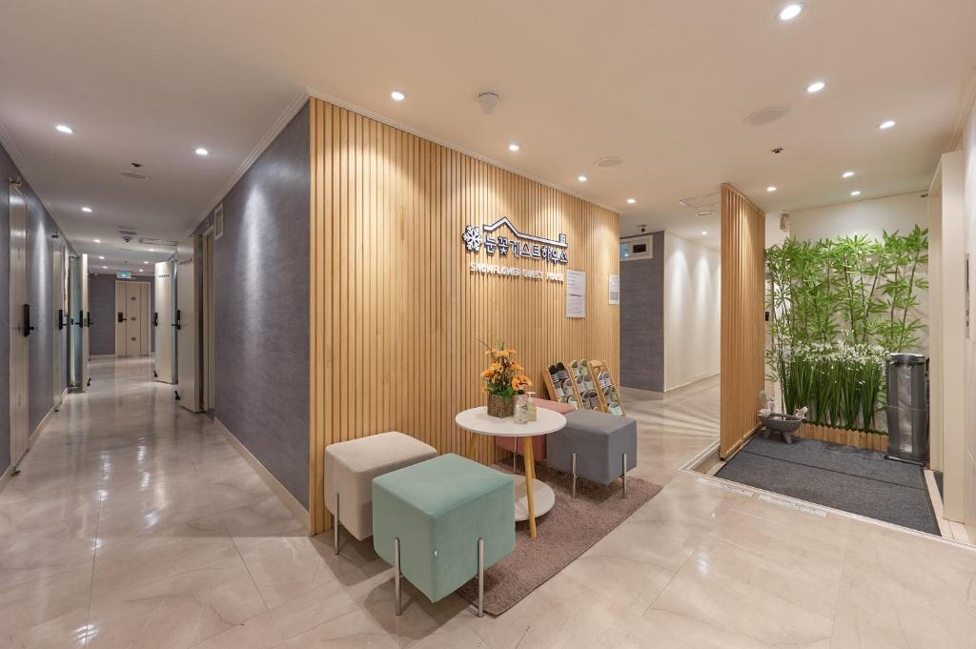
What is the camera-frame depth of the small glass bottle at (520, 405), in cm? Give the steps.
Edges: (522, 389), (520, 423)
Physical size across the view ≈ 26.3 cm
Size in pixels = sqrt((522 - 520)^2 + (423 - 389)^2) = 34 px
Focal length ≈ 410 px
Distance = focal length * physical size / size in pixels = 410 * 26.3 / 34 = 317.1 cm
